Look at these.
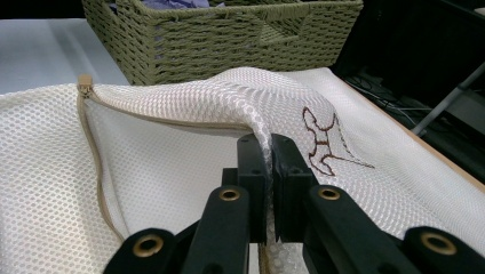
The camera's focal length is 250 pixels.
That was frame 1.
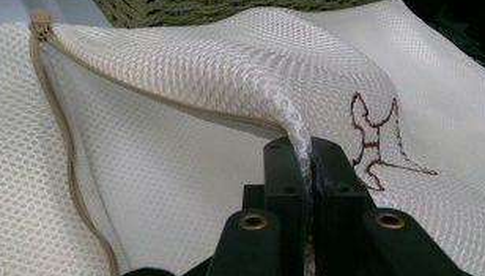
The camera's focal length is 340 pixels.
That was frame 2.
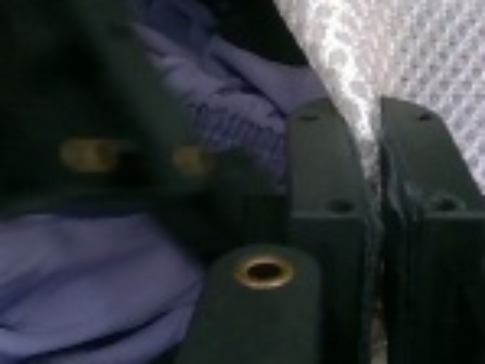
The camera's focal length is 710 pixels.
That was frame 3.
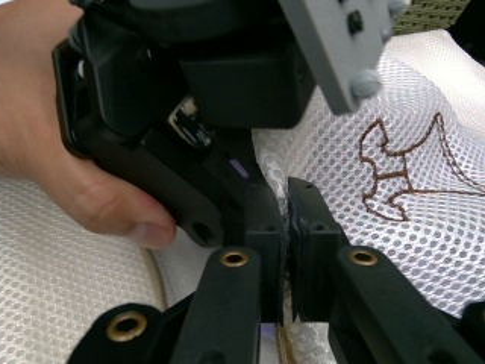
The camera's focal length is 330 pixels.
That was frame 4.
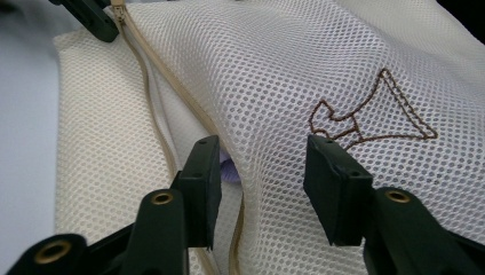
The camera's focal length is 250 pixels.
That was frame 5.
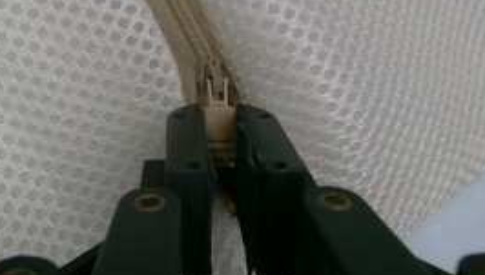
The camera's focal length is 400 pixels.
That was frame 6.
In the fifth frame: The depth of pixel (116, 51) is 22.1 cm.
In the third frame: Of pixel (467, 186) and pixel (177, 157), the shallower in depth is pixel (467, 186).
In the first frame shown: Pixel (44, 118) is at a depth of 22.5 cm.
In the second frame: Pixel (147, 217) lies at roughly 20.5 cm from the camera.
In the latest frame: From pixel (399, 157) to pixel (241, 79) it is 6.6 cm.
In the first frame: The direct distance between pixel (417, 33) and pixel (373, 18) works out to 30.9 cm.
